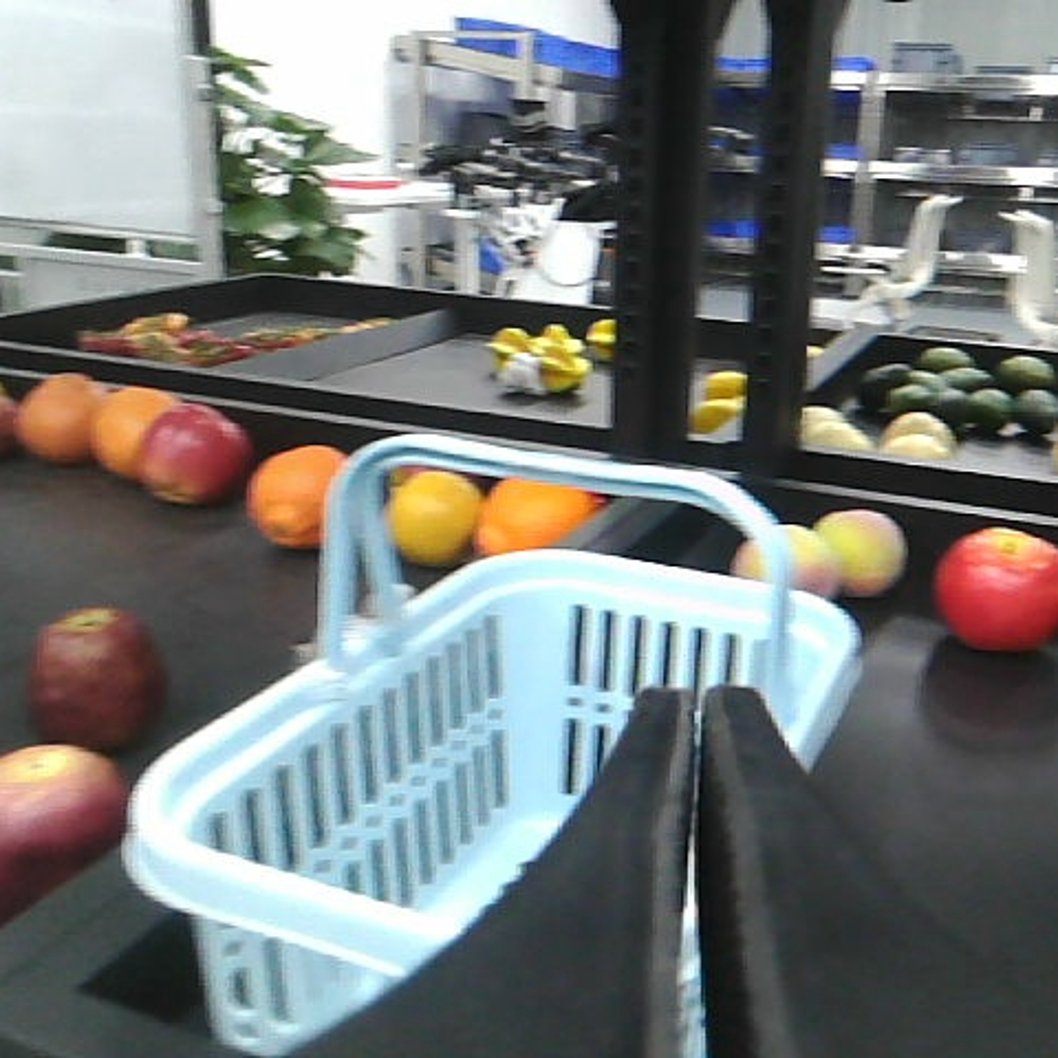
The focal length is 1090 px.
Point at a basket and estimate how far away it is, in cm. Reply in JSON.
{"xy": [340, 821], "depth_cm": 45.4}
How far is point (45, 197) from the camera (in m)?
2.102
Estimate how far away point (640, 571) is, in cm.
55.2
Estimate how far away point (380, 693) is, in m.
0.462
